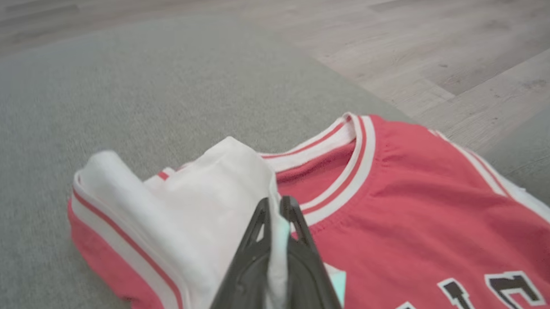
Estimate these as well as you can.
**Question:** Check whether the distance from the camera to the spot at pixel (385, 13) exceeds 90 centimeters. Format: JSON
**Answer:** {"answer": true}

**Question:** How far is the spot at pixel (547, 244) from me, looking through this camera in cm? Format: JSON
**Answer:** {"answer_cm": 14.3}

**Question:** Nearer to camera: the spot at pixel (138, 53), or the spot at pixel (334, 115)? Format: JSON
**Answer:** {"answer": "spot at pixel (334, 115)"}

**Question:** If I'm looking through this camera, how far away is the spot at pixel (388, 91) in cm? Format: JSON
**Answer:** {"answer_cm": 95.6}

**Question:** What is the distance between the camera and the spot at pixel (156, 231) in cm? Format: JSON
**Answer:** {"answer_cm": 11.1}

